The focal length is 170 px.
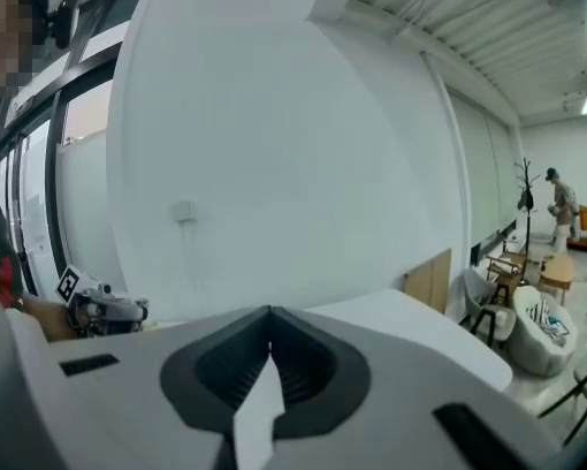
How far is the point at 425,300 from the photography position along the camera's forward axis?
1.06m

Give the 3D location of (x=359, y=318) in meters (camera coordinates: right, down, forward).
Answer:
(0.250, 0.313, 0.613)

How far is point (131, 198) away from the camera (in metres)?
0.57

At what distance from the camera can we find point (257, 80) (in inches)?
25.00

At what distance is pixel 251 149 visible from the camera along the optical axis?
0.68m

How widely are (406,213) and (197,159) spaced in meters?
1.16

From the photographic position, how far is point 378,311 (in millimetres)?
630

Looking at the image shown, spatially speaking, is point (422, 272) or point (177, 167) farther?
point (422, 272)

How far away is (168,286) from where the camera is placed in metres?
0.68

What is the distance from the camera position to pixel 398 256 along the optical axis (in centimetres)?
98.1

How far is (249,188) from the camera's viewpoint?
0.71m

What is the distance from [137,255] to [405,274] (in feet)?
4.73

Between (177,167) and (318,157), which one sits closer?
(177,167)

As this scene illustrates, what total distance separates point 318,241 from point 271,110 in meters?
0.66

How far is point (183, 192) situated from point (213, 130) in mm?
305

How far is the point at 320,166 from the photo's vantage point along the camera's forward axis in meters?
0.78

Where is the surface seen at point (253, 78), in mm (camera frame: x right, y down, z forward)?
(-174, -745, 630)

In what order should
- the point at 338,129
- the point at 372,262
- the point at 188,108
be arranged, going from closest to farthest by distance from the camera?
the point at 188,108, the point at 338,129, the point at 372,262

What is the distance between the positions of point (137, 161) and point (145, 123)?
0.19 meters

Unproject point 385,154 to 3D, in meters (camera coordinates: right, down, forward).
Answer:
(0.521, -0.436, 0.866)

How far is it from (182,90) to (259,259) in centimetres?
88.5

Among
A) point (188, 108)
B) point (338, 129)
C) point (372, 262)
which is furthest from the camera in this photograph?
point (372, 262)
